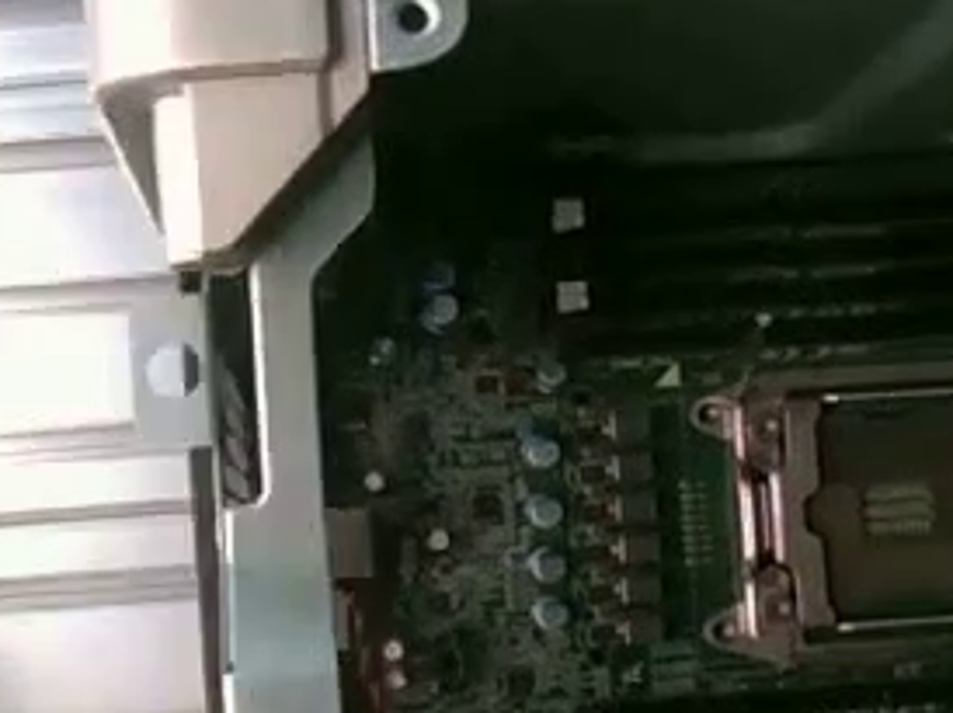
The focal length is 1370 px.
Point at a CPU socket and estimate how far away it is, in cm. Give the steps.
Position in the image: (899, 495)
Edge pixels: (883, 367), (903, 655)
Size in pixels = √((903 - 883)² + (655 - 367)²) = 289 px
Physical size ≈ 7.5 cm
Depth = focal length × physical size / size in pixels = 1370 × 7.5 / 289 = 35.6 cm
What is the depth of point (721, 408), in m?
0.356
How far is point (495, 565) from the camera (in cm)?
35.6
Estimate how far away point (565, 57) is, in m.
0.270
